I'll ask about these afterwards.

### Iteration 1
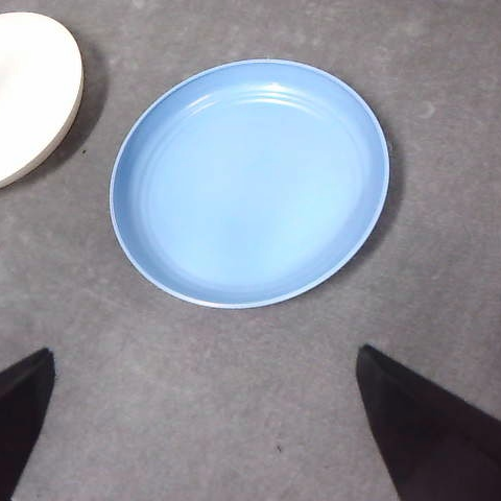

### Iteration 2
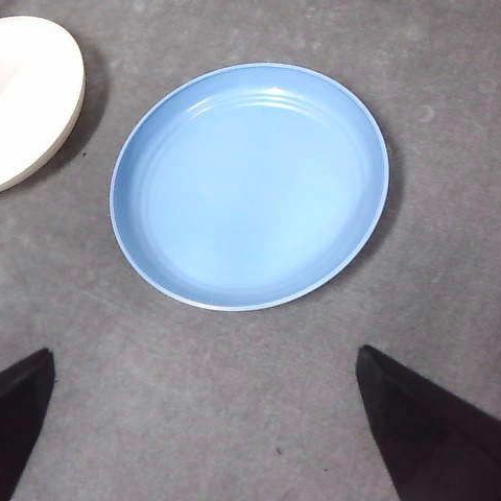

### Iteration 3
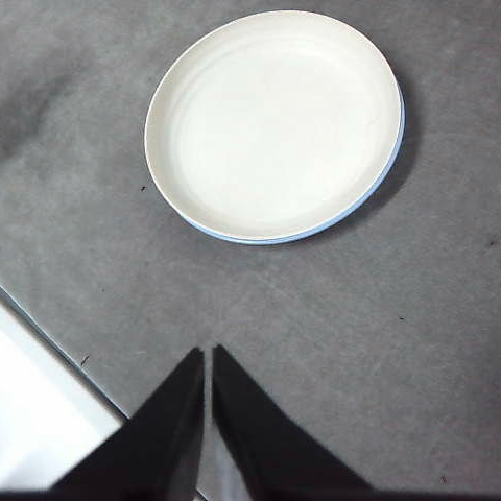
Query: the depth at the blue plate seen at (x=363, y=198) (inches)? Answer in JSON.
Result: {"answer_in": 13.1}
